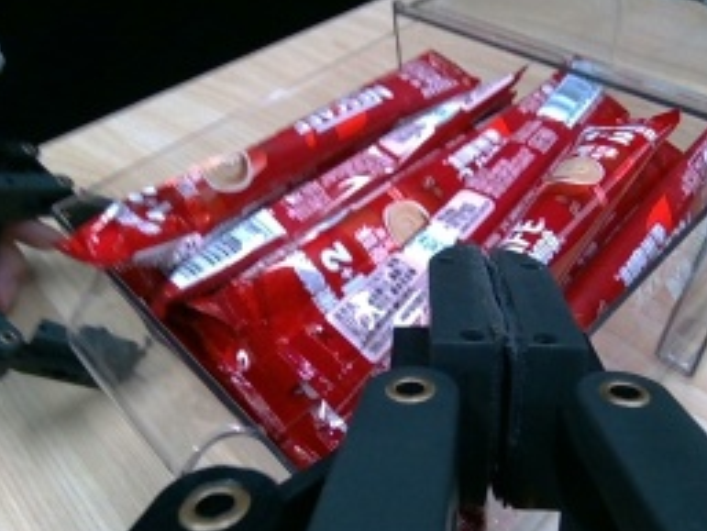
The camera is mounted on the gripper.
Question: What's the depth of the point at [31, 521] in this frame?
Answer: 22.5cm

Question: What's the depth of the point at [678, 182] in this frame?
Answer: 15.8cm

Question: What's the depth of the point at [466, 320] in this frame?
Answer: 8.4cm

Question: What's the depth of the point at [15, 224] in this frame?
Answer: 29.0cm

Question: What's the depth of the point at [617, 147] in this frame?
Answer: 15.7cm

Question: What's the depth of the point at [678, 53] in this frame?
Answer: 33.8cm

